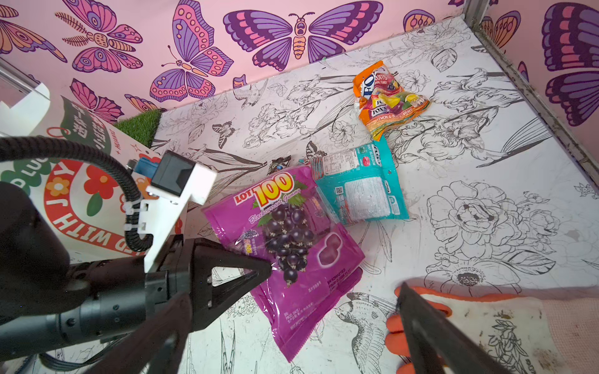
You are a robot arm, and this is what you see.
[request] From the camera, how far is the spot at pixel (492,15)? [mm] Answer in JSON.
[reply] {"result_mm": 467}
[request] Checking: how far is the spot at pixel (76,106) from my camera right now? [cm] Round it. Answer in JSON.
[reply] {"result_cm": 28}
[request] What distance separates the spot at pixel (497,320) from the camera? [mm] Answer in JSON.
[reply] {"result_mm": 224}
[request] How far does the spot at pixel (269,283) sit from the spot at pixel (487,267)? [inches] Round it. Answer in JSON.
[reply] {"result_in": 11}
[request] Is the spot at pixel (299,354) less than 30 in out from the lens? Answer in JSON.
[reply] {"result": true}
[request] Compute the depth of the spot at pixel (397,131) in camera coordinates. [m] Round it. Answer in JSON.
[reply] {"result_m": 0.39}
